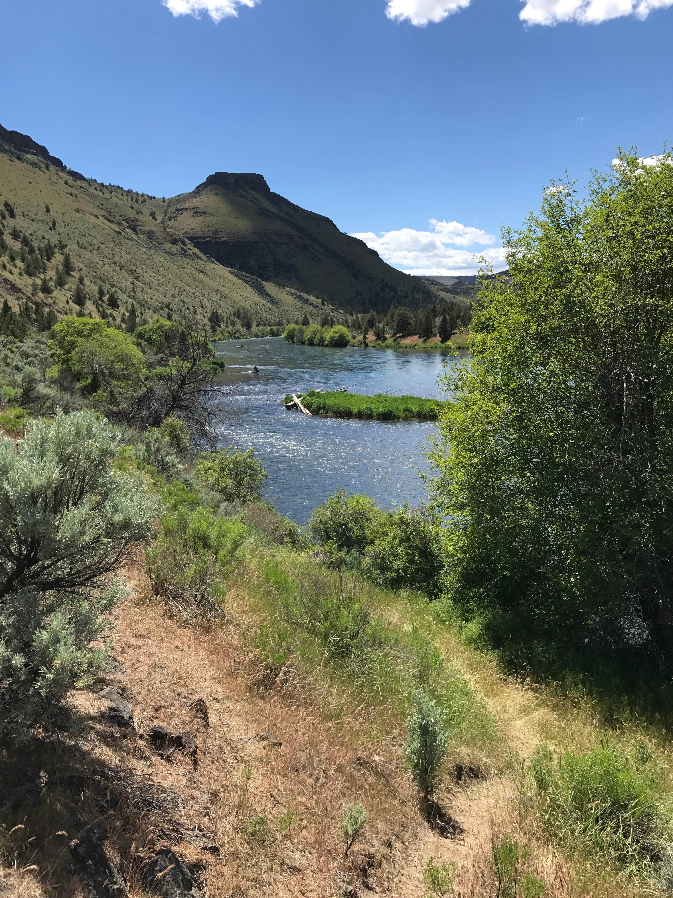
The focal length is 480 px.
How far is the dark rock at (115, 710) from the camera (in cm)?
382.8
